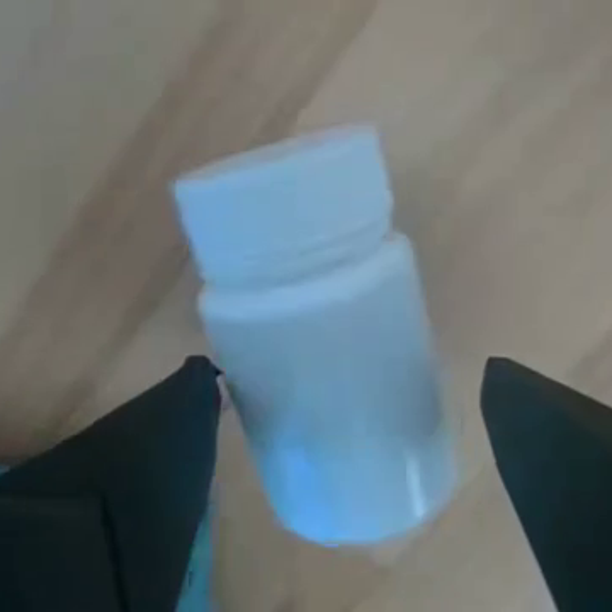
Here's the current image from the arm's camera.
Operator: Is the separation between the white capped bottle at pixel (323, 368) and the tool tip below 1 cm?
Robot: no
